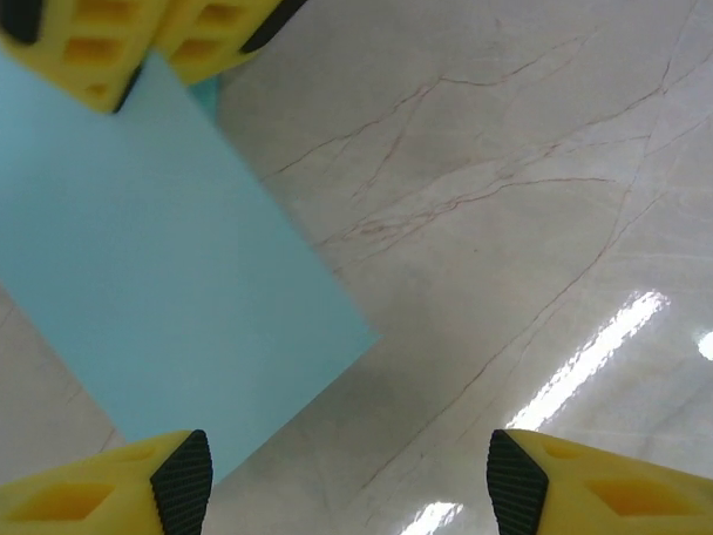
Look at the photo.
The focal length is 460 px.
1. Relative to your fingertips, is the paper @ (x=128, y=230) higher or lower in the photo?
Higher
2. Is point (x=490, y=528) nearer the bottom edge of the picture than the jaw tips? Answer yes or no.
Yes
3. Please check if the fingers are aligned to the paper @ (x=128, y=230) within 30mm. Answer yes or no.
No
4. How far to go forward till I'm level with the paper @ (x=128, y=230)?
5.0cm
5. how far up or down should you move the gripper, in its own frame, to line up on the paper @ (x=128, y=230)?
Up 3.0cm
